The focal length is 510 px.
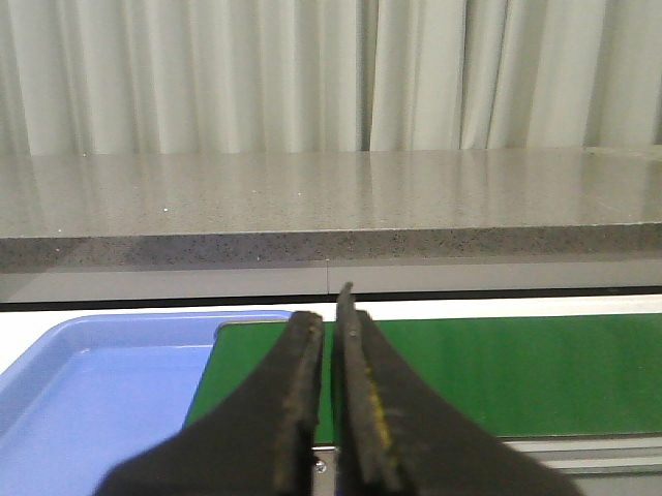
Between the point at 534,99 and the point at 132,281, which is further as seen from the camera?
the point at 534,99

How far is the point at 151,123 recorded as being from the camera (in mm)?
1113

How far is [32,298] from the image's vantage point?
63.6 centimetres

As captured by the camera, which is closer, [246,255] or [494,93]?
[246,255]

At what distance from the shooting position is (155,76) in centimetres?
108.3

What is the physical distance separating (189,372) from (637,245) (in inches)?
21.03

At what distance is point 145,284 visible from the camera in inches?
24.91

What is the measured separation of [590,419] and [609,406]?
2.2 centimetres

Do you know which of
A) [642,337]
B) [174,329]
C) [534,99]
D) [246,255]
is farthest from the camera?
[534,99]

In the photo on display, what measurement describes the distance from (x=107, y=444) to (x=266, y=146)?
0.829 meters

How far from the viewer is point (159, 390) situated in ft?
1.526

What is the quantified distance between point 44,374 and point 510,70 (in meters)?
1.038

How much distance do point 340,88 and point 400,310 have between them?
2.115 ft

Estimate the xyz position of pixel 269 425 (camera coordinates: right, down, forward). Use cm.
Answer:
(-0.8, 2.7, 6.9)

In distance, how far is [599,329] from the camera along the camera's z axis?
423 mm

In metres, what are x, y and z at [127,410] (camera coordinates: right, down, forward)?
(-0.174, 0.159, 0.436)

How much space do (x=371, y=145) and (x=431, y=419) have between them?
110.5 centimetres

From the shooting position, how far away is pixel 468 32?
1.094 metres

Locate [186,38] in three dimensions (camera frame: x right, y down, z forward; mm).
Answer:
(-301, -386, 1059)

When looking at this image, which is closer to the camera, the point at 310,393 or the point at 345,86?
the point at 310,393

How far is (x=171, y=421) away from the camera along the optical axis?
422mm

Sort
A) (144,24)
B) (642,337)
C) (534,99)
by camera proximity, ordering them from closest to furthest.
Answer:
1. (642,337)
2. (144,24)
3. (534,99)

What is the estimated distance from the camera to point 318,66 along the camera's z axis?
1.092 metres
